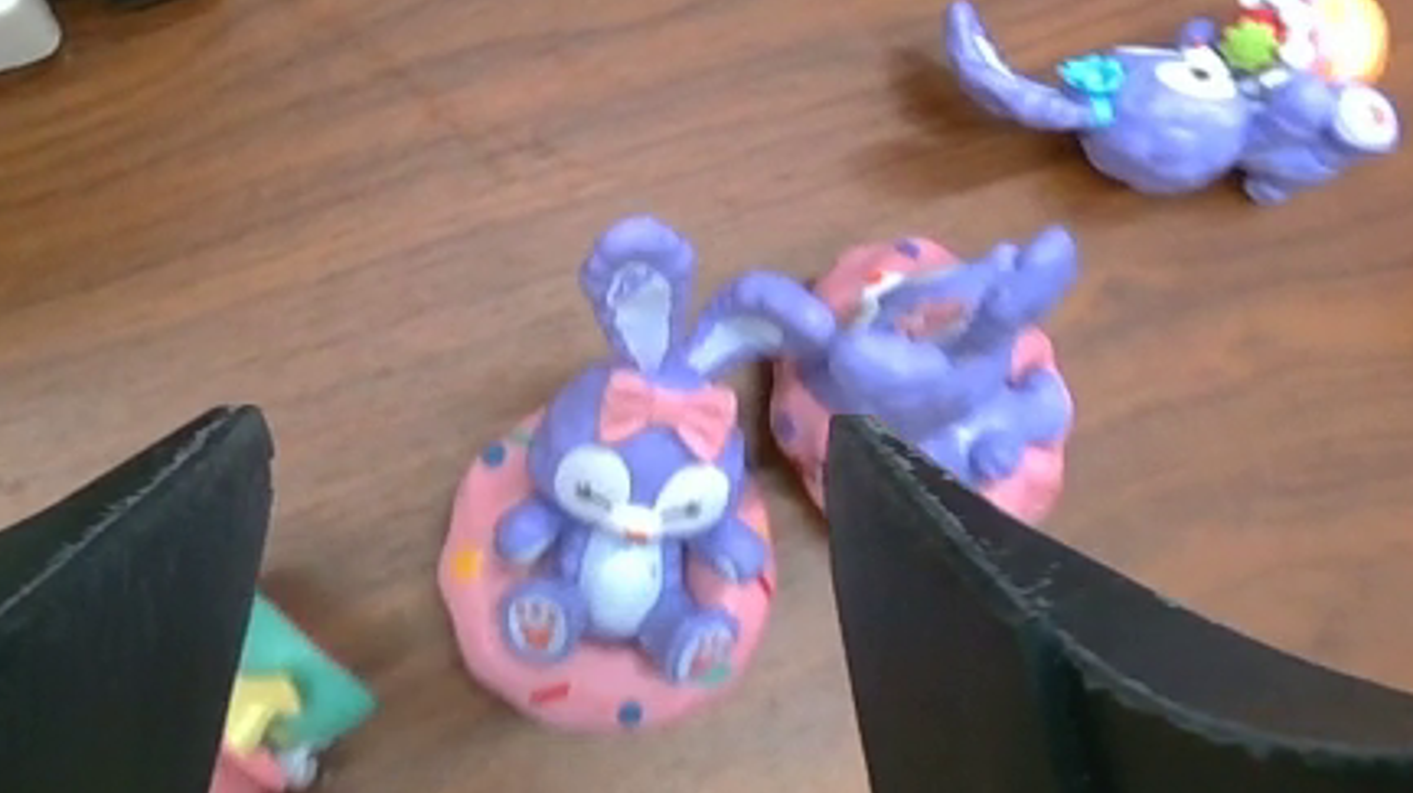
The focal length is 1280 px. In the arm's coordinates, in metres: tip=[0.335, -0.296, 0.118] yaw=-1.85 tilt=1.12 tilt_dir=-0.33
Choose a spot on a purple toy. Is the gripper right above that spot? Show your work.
Purple toy: at (1179, 102)
Spot straight below the gripper: (516, 500)
Error right in the picture ≈ 0.129 m
Error up in the picture ≈ 0.077 m
Picture right, in the arm's axes = (cos(yaw), sin(yaw)) = (cos(-1.85), sin(-1.85)) = (-0.276, -0.961)
Picture up, in the arm's axes = (-sin(yaw), cos(yaw)) = (0.961, -0.276)
Move = error right · picture right + error up · picture up = 0.129 · (-0.276, -0.961) + 0.077 · (0.961, -0.276) = (0.038, -0.145) m
Goal = tip + move = (0.335, -0.296) + (0.038, -0.145) = (0.373, -0.441) m
Length of the move = √(0.038² + (-0.145)²) = 0.150 m
Lined up (within 0.02 m)? 0.150 ≥ 0.02, so no
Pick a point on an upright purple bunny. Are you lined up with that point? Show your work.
Upright purple bunny: at (598, 546)
Spot straight below the gripper: (516, 500)
Error right in the picture ≈ 0.014 m
Error up in the picture ≈ -0.008 m
Picture right, in the arm's axes = (cos(yaw), sin(yaw)) = (cos(-1.85), sin(-1.85)) = (-0.276, -0.961)
Picture up, in the arm's axes = (-sin(yaw), cos(yaw)) = (0.961, -0.276)
Move = error right · picture right + error up · picture up = 0.014 · (-0.276, -0.961) + (-0.008) · (0.961, -0.276) = (-0.012, -0.011) m
Goal = tip + move = (0.335, -0.296) + (-0.012, -0.011) = (0.323, -0.307) m
Length of the move = √((-0.012)² + (-0.011)²) = 0.016 m
Lined up (within 0.02 m)? 0.016 < 0.02, so yes
